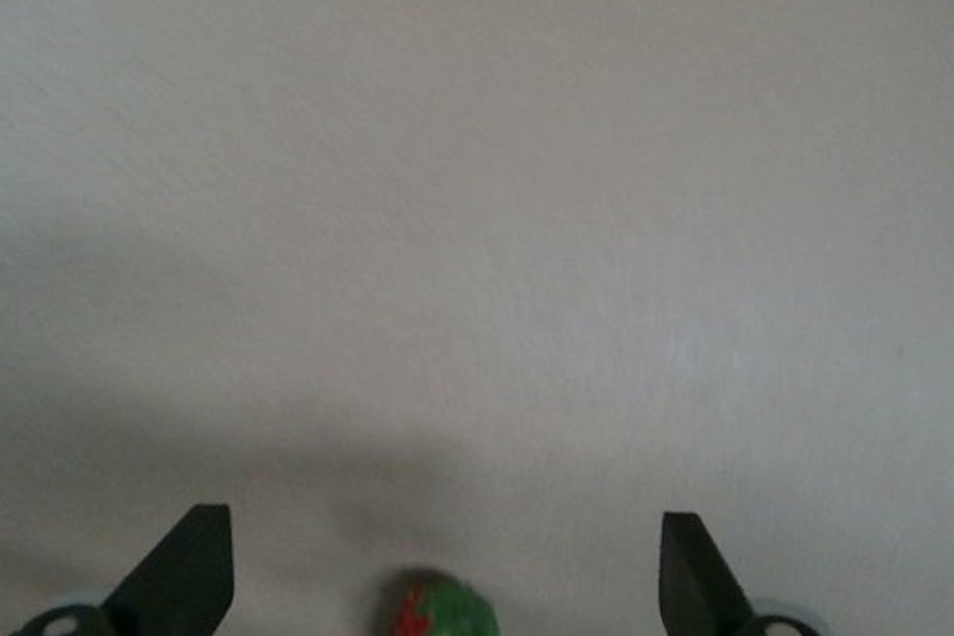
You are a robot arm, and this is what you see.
[request] distance left right from fingers to the small red strawberry?
[reply] left 0.3 cm
[request] Project the fingertip-to-small red strawberry vector onto the approach axis: how long is it?
[reply] roughly 4.0 cm
[request] The small red strawberry - up or down from the gripper axis in the wrist image?
[reply] down
